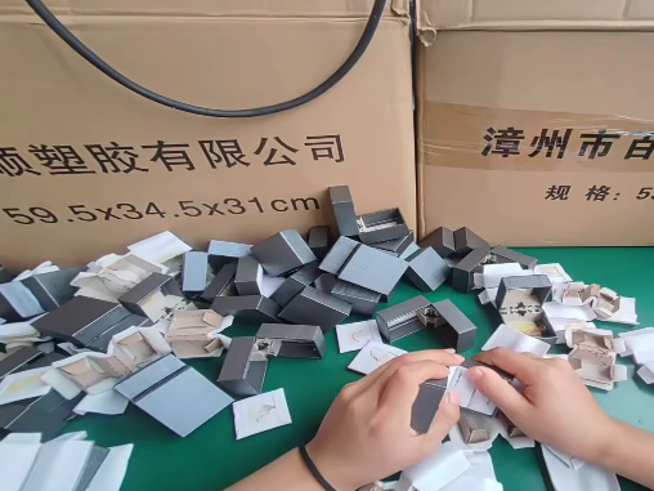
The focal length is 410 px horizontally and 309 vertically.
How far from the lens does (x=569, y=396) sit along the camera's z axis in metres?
0.240

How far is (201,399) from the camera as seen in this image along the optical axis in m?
0.347

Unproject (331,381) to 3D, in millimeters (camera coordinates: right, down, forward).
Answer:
(5, 160, 366)

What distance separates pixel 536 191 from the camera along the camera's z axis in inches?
15.88

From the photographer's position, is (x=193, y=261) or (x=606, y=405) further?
(x=193, y=261)

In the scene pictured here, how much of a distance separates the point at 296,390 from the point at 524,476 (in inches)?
8.00

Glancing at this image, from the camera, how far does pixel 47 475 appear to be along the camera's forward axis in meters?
0.305

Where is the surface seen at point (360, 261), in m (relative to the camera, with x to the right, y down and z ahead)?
(0.032, 0.020, 0.373)

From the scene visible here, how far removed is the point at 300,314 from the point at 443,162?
243mm

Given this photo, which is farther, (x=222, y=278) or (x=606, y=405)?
(x=222, y=278)

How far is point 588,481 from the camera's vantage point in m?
0.240

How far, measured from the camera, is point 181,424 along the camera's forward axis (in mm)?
337

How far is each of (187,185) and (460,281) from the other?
29.0 centimetres

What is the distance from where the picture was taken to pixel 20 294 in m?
0.476

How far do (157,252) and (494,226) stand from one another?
355 mm

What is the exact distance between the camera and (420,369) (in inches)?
9.54

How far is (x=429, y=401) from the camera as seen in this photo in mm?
247

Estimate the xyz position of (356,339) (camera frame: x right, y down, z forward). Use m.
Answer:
(0.029, 0.120, 0.394)

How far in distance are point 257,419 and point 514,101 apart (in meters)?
0.406

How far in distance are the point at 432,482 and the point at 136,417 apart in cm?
24.9
